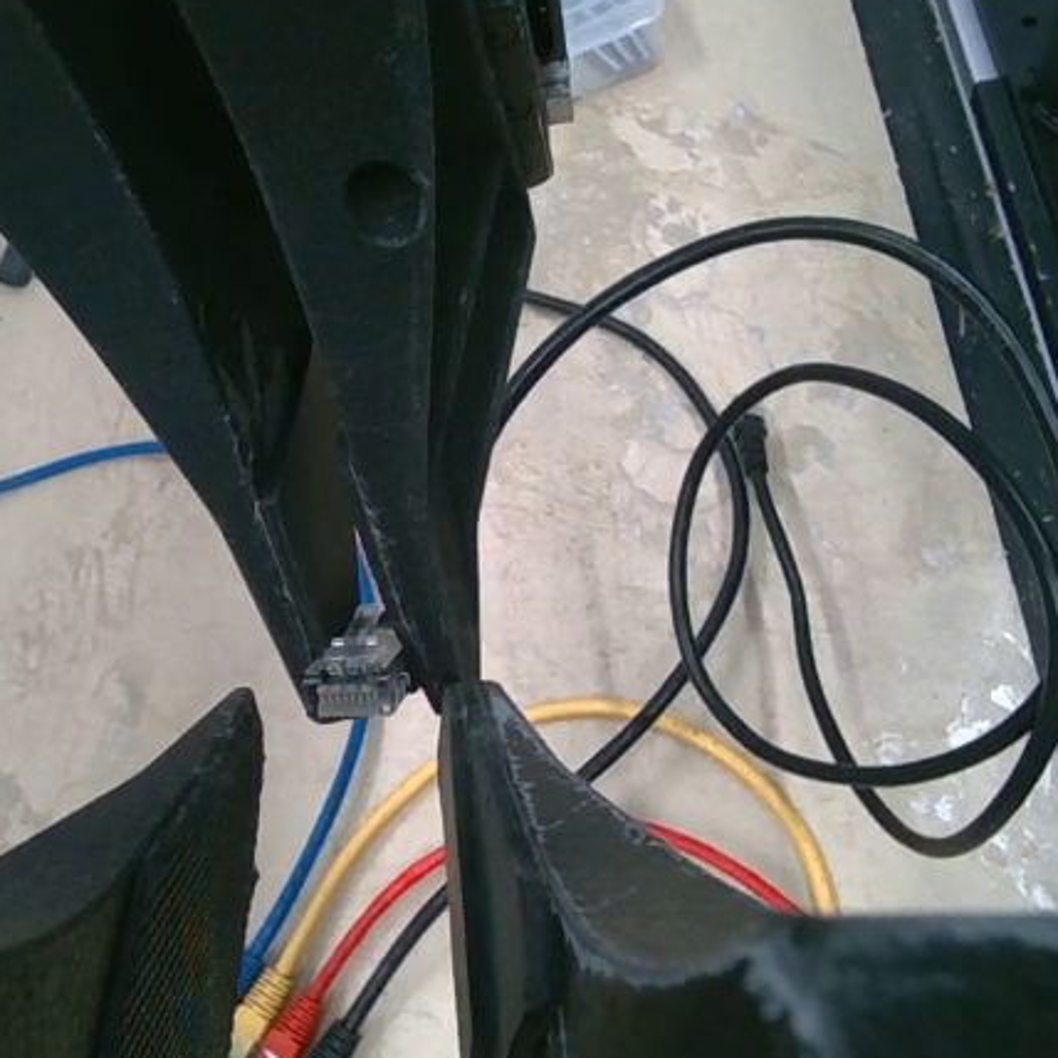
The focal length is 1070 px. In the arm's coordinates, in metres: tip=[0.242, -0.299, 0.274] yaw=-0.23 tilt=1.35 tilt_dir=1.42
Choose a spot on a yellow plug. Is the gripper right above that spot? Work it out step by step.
Yellow plug: pixel (265, 1002)
Where the gripper would land: (367, 704)
Offset right in the image ≈ -0.129 m
Offset up in the image ≈ -0.019 m
Image right, in the arm's axes = (cos(yaw), sin(yaw)) = (cos(-0.23), sin(-0.23)) = (0.974, -0.228)
Image up, in the arm's axes = (-sin(yaw), cos(yaw)) = (0.228, 0.974)
Move = offset right · image right + offset up · image up = -0.129 · (0.974, -0.228) + (-0.019) · (0.228, 0.974) = (-0.130, 0.011) m
New position = tip + move = (0.242, -0.299) + (-0.130, 0.011) = (0.112, -0.288) m
Distance to move = √((-0.130)² + 0.011²) = 0.130 m
Lined up (within 0.02 m)? 0.130 ≥ 0.02, so no
